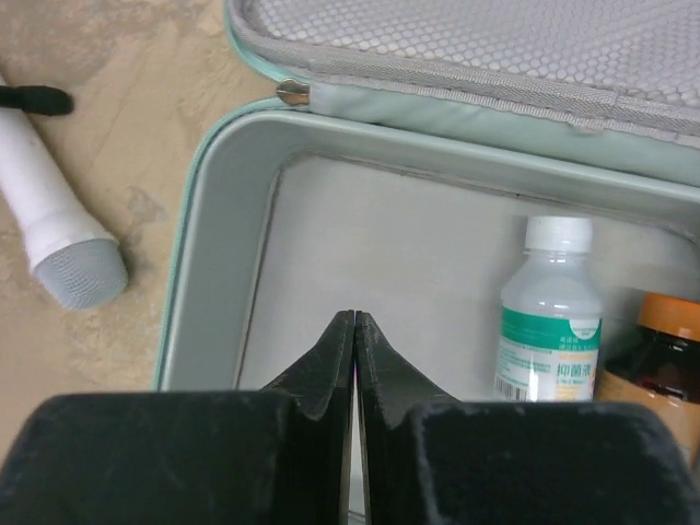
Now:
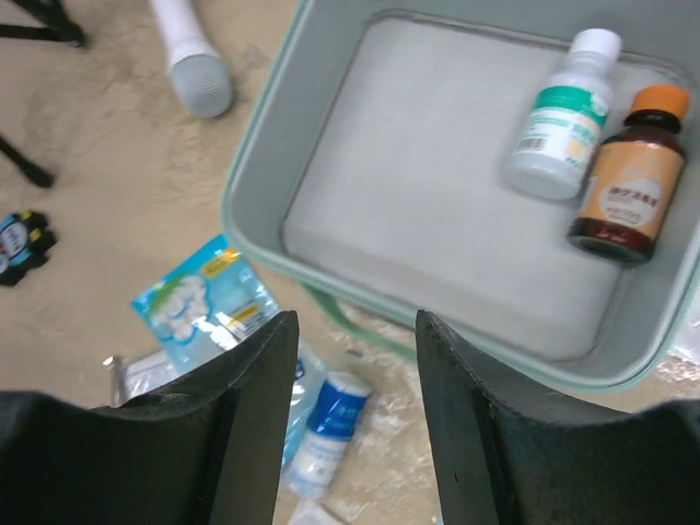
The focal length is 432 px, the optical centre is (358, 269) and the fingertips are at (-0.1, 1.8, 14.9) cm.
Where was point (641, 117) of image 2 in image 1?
[654, 337]
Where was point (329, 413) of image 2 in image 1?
out of view
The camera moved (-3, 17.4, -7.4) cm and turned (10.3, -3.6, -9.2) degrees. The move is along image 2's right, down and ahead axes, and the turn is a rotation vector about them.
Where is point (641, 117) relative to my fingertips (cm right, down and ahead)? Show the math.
Same point in image 1: (654, 337)
Lens distortion: small
With the camera's turn undone = (654, 337) rotated by (-10.3, 3.6, 9.2) degrees = (692, 480)
Parallax in y = 480 - 117 = 363 px
Pixels from centre = 480 - 269 = 211 px
Depth = (focal length * move down - pixels from centre * move ahead) / parallax = (432 * 17.4 - 211 * (-7.4)) / 363 = (7516.8 - (-1561.4)) / 363 = 9078.2 / 363 = 25.0 cm
Right of the camera ~ 16.6 cm
Down from the camera ~ -8.9 cm
Offset = (right, down, depth) - fingertips = (16.6, -8.9, 25.0) - (-0.1, 1.8, 14.9) = (16.7, -10.7, 10.1) cm
Between the fingers? no
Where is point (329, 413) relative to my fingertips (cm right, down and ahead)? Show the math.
Same point in image 1: out of view, so can't triangulate
Depth ~ 28.1 cm
Right of the camera = (x - centre x) * depth / focal length = (329 - 358) * 28.1 / 432 = -1.9 cm
Down from the camera = (y - centre y) * depth / focal length = (413 - 269) * 28.1 / 432 = 9.4 cm
Offset = (right, down, depth) - fingertips = (-1.9, 9.4, 28.1) - (-0.1, 1.8, 14.9) = (-1.8, 7.6, 13.2) cm
Between the fingers? no
